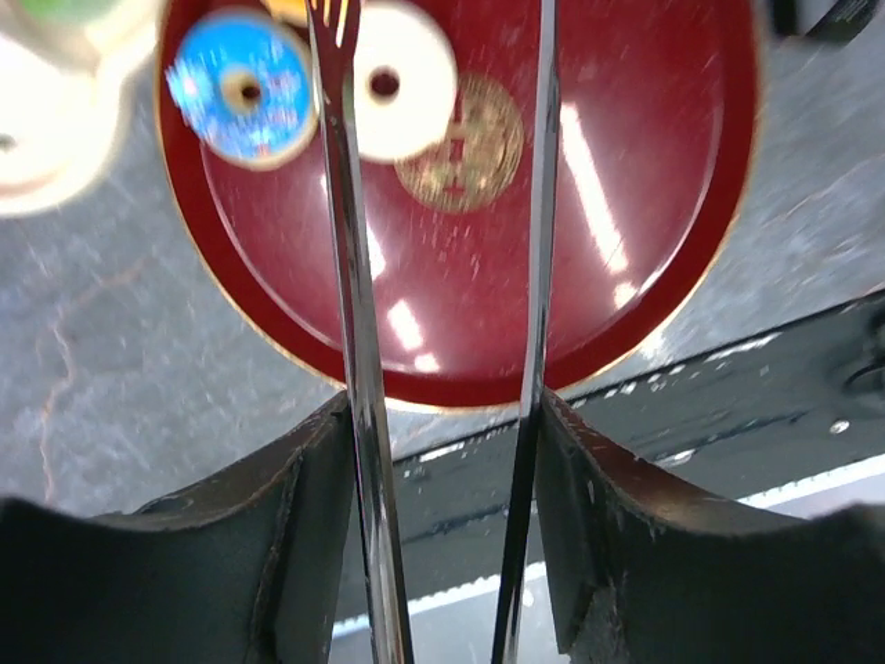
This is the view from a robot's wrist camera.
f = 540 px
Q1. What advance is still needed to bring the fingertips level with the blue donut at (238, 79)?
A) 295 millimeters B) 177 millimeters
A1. B

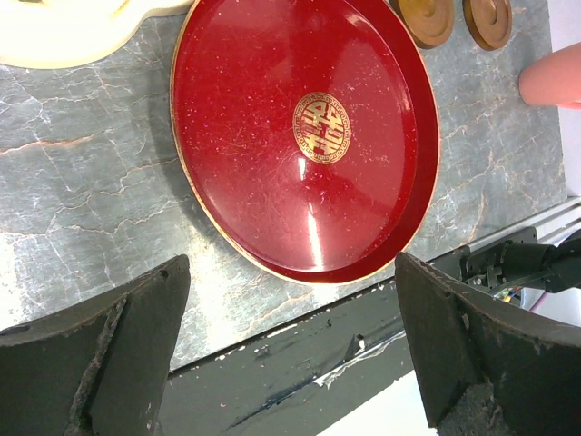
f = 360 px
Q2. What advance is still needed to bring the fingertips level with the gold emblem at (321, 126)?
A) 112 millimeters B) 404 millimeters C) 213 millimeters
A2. C

